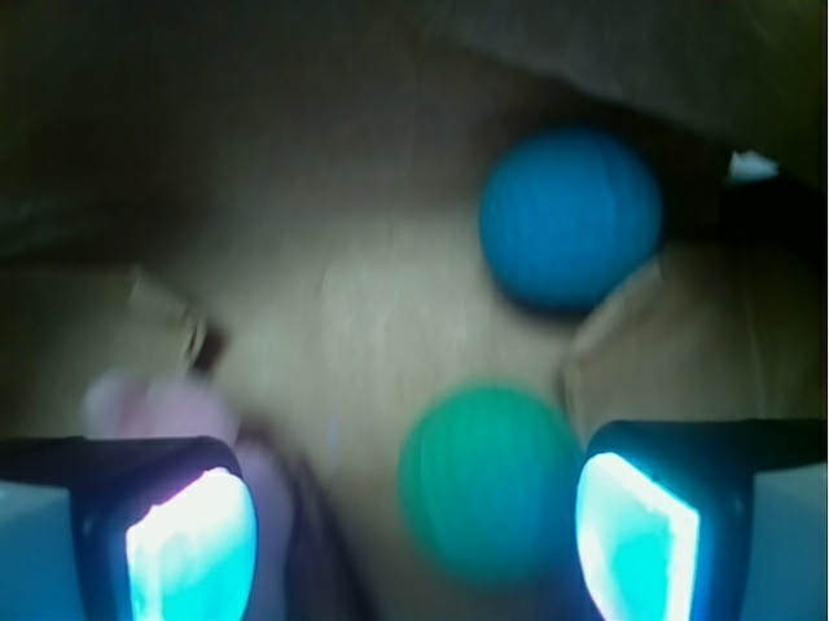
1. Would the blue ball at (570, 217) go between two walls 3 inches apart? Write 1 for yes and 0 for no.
1
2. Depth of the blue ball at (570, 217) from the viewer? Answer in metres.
About 0.091 metres.
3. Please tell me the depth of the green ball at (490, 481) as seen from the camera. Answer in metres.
About 0.076 metres.
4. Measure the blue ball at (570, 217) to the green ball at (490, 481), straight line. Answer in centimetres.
About 5.7 centimetres.
